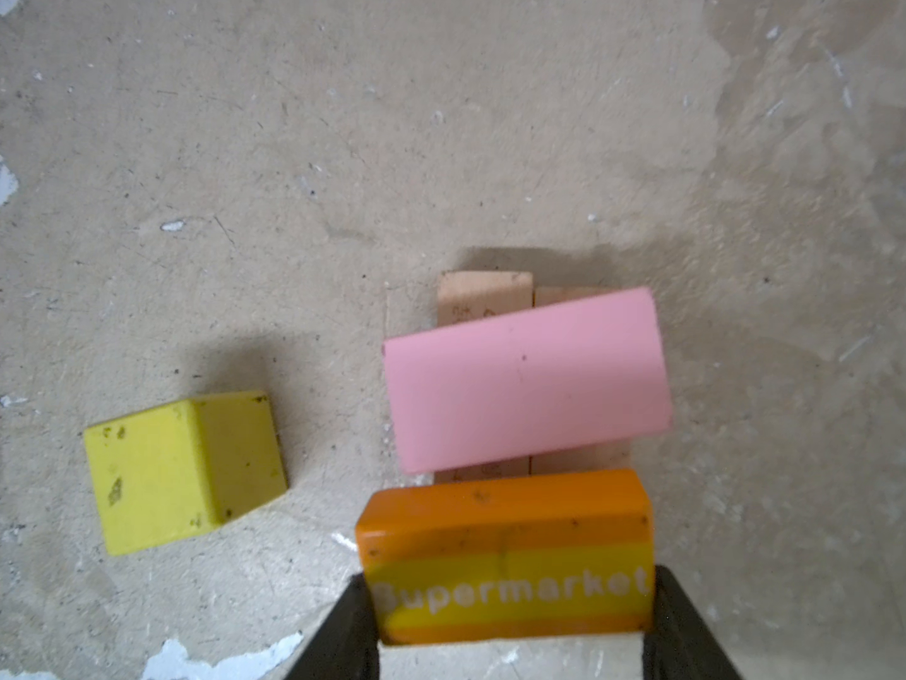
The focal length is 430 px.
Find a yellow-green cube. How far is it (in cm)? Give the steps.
Position in the image: (183, 462)
Endpoints: (169, 404), (203, 533)
Size in pixels = √((203 − 169)² + (533 − 404)²) = 133 px
Physical size ≈ 2.9 cm
Distance from the camera = focal length × physical size ÷ size in pixels = 430 × 2.9 ÷ 133 = 9.4 cm
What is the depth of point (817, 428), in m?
0.12
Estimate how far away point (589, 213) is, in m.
0.12
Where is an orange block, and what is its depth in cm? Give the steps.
Position in the image: (524, 557)
Endpoints: (363, 569), (652, 548)
Size in pixels = √((652 − 363)² + (569 − 548)²) = 290 px
Physical size ≈ 5.7 cm
Distance from the camera = focal length × physical size ÷ size in pixels = 430 × 5.7 ÷ 290 = 8.5 cm
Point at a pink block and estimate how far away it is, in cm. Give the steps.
Position in the image: (541, 380)
Endpoints: (391, 404), (663, 358)
Size in pixels = √((663 − 391)² + (404 − 358)²) = 276 px
Physical size ≈ 5.9 cm
Distance from the camera = focal length × physical size ÷ size in pixels = 430 × 5.9 ÷ 276 = 9.2 cm
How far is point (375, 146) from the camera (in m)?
0.13
